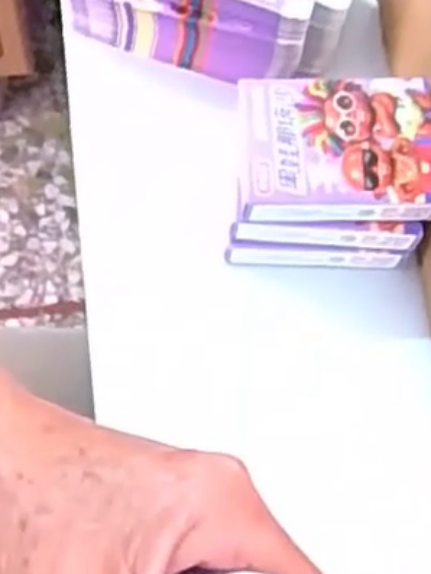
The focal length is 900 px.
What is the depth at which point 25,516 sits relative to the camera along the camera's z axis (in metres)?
0.24

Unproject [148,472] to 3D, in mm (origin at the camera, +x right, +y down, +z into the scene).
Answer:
(-19, 51, 248)

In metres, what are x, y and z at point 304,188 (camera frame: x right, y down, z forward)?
(0.040, -0.044, 0.412)

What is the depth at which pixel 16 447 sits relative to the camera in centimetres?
25.0

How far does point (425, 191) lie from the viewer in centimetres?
41.8

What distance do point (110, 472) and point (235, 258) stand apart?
0.22 metres

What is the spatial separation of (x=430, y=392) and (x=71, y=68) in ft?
0.92

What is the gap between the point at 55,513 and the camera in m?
0.24

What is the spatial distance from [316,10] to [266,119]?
0.278 feet

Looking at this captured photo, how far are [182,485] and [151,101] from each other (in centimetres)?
32.7

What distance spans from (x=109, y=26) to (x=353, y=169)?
0.17 metres

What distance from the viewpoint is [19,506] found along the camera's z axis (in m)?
0.24

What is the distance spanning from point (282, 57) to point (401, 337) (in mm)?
161

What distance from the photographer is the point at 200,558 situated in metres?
0.24

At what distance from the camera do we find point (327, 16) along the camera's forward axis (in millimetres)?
475

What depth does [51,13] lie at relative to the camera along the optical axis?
49.89 inches

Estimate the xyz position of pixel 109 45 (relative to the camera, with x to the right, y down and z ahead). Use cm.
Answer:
(-6.2, -13.9, 51.8)

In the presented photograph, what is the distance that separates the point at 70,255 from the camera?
1.17 m
